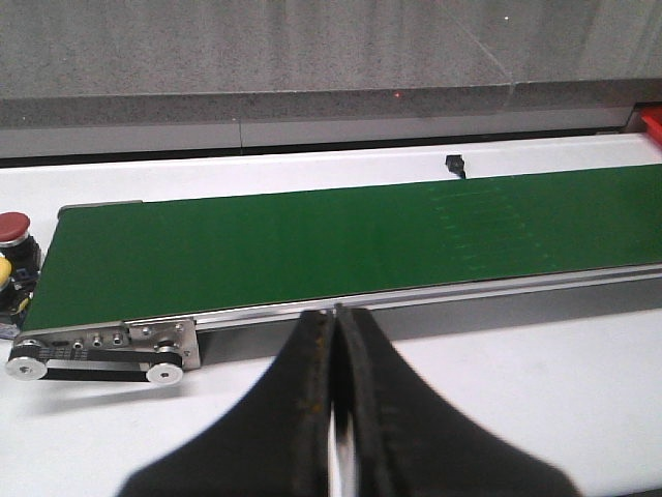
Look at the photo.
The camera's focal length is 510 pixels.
Operator: How far from the camera would you say the spot at pixel (x=439, y=148) is, in centimeters? Leave out the unit.
Robot: 73.4
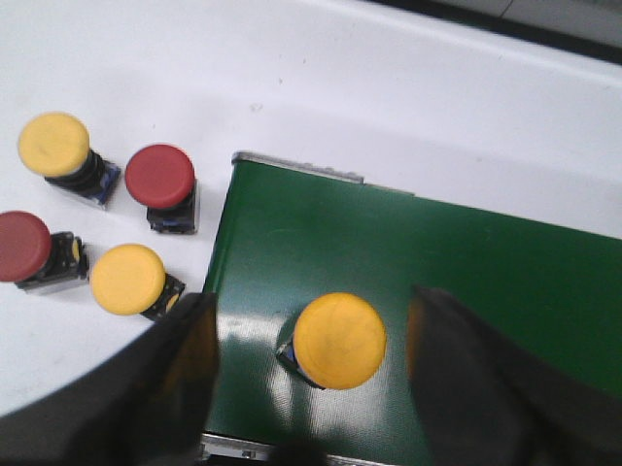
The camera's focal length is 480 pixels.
Operator: How far from the camera would you say the spot at pixel (x=305, y=190) is, in centimeters? Leave out the unit.
Robot: 28.3
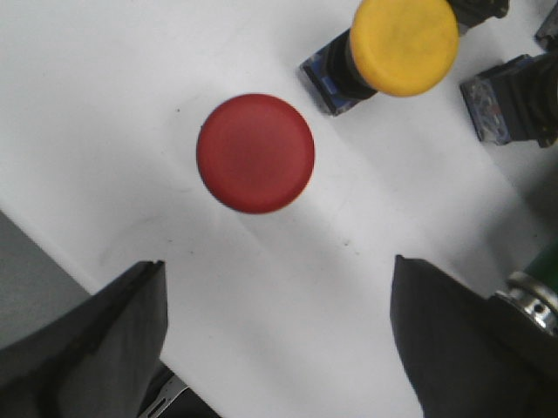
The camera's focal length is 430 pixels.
Operator: How far from the camera would you say the spot at pixel (x=532, y=32) is, in centimeters? Leave out the unit.
Robot: 23.2
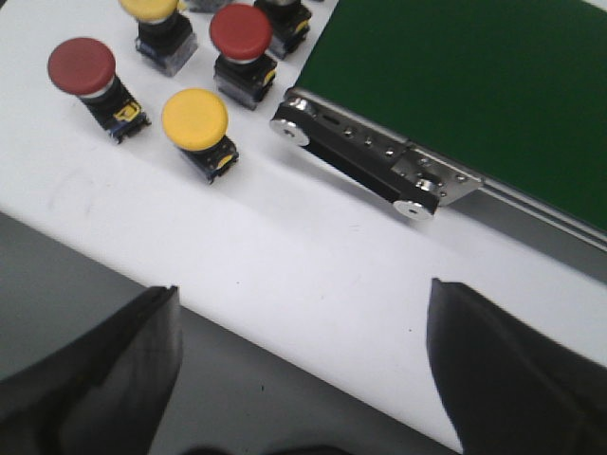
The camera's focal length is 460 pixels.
Operator: How far from the camera would you say the spot at pixel (x=289, y=252) is, in centimeters? Leave out the unit.
Robot: 32.9
